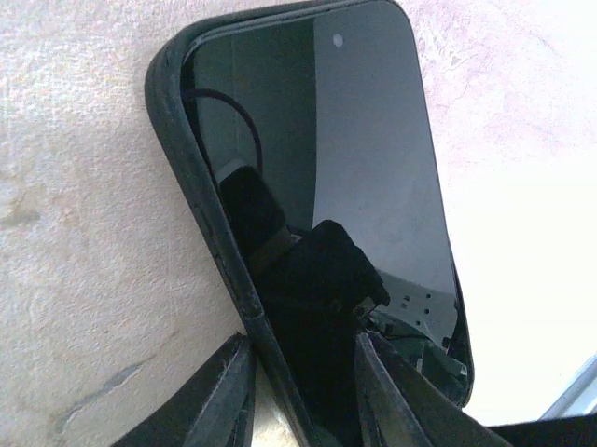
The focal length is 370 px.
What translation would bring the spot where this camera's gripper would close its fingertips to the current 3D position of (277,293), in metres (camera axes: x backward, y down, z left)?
(0.006, -0.017, 0.007)

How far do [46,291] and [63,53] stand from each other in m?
0.047

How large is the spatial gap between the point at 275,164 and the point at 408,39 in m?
0.069

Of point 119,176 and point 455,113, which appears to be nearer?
point 119,176

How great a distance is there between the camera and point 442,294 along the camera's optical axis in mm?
131

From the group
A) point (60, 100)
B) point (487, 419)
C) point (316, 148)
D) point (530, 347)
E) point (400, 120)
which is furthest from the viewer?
point (530, 347)

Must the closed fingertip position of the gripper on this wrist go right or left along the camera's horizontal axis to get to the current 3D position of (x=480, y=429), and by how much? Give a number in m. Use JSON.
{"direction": "right", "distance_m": 0.024}

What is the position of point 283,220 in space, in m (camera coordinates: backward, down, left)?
(-0.091, -0.001, 0.004)

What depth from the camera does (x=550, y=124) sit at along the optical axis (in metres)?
0.196

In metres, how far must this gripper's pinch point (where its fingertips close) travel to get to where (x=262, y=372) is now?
0.014

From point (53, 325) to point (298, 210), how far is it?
2.31 inches

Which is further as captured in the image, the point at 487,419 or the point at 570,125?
the point at 570,125

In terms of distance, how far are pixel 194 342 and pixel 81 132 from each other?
0.054 metres

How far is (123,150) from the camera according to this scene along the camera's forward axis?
0.079m

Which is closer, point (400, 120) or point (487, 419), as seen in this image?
point (400, 120)

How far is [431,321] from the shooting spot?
12.5 cm

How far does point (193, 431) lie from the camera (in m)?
0.053

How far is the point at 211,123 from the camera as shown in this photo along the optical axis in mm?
78

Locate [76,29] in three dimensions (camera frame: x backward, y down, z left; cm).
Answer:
(-7.2, -3.9, 4.5)

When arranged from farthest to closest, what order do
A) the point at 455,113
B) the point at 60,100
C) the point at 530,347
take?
the point at 530,347
the point at 455,113
the point at 60,100

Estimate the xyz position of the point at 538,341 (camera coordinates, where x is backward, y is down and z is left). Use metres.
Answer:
(-0.203, 0.066, -0.134)

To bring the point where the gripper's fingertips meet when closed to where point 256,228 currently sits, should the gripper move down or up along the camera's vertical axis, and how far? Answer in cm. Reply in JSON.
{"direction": "up", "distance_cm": 3.3}

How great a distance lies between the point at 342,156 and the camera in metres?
0.103

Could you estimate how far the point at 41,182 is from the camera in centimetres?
7.1

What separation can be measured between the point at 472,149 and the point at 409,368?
116 mm

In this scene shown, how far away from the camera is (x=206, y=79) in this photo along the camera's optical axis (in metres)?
0.076

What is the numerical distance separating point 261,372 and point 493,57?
6.37 inches
